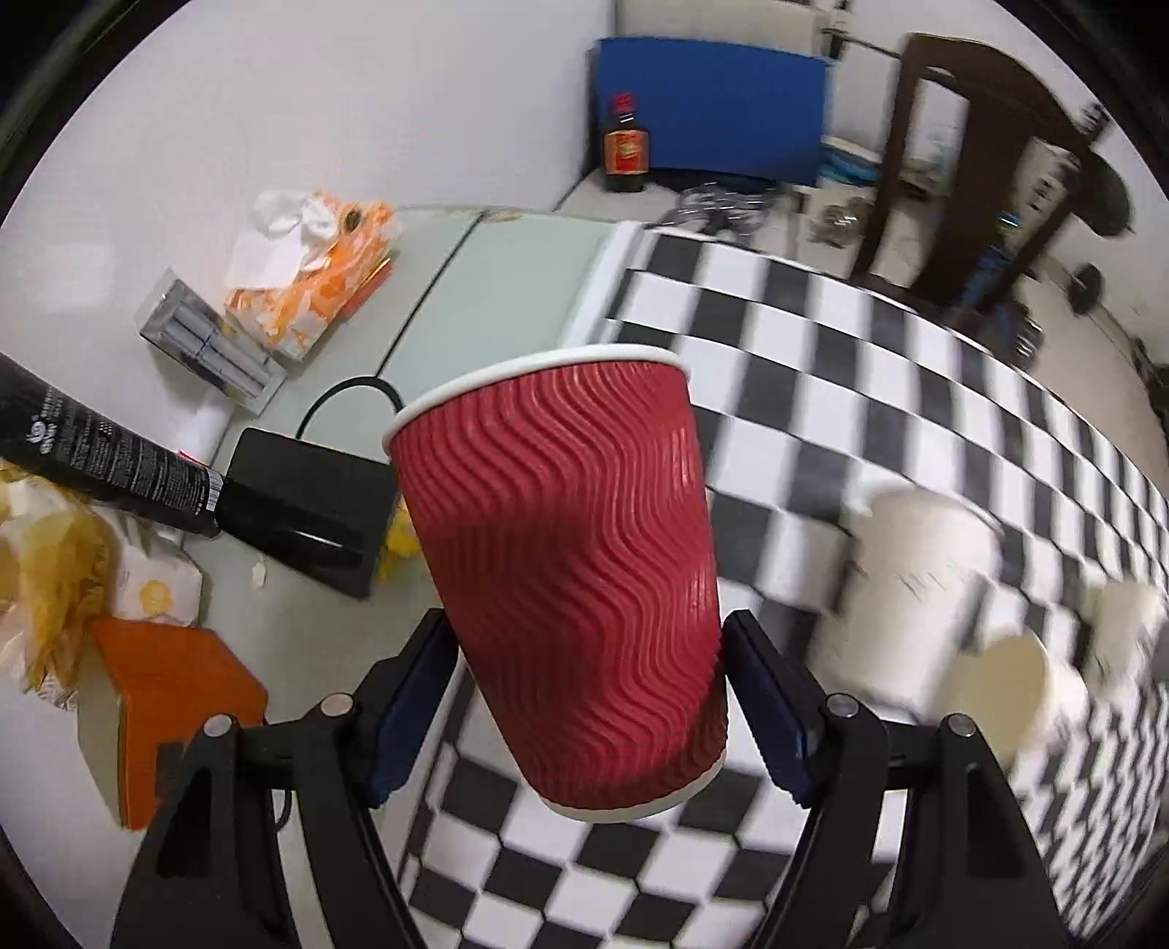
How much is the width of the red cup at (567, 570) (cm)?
About 5.9cm, judging by the image.
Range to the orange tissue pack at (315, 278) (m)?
Its depth is about 0.238m.
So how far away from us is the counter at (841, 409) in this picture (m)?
Estimated at 0.222m.
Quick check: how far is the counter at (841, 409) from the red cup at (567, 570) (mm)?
It's about 214mm.
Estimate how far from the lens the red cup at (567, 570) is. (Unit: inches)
It's roughly 3.1in from the lens.
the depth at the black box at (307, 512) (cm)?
The depth is 21.7cm.
